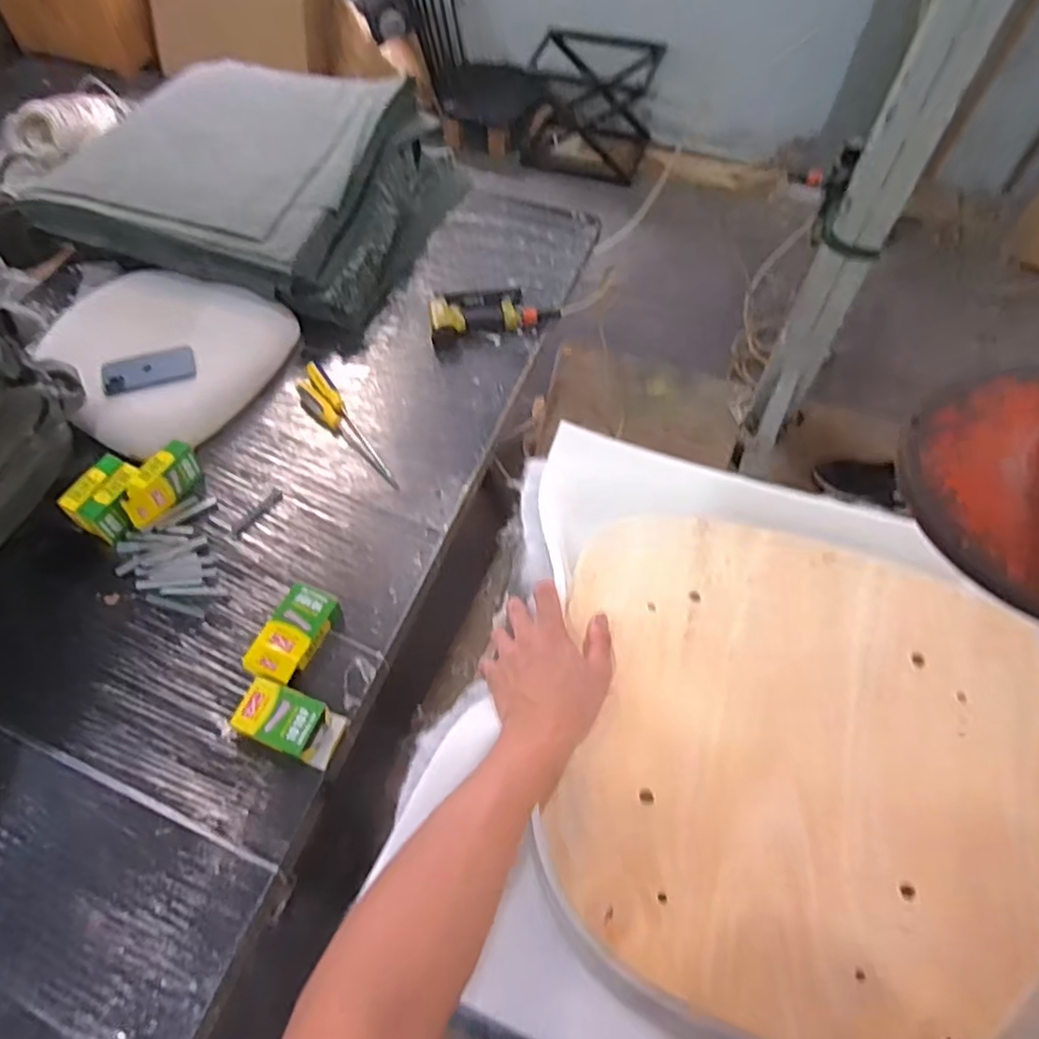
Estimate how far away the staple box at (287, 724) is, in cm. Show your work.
Edges: (238, 703), (338, 744)
True span across the line of sight ≈ 14.7 cm
Apparent span = √((338 − 238)² + (744 − 703)²) = 108 px
Focal length ≈ 670 px
Depth = focal length × true span ÷ apparent span = 670 × 14.7 ÷ 108 = 91.2 cm
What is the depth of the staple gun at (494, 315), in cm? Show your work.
Edges: (430, 334), (559, 309)
True span across the line of sight ≈ 26.1 cm
Apparent span = √((559 − 430)² + (334 − 309)²) = 131 px
Depth = focal length × true span ÷ apparent span = 670 × 26.1 ÷ 131 = 133.5 cm
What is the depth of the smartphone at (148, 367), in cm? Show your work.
Edges: (101, 382), (196, 361)
True span across the line of sight ≈ 17.3 cm
Apparent span = √((196 − 101)² + (382 − 361)²) = 97 px
Depth = focal length × true span ÷ apparent span = 670 × 17.3 ÷ 97 = 119.5 cm
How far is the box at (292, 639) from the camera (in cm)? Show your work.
Edges: (325, 592), (261, 677)
True span across the line of sight ≈ 15.6 cm
Apparent span = √((325 − 261)² + (677 − 592)²) = 106 px
Depth = focal length × true span ÷ apparent span = 670 × 15.6 ÷ 106 = 98.6 cm
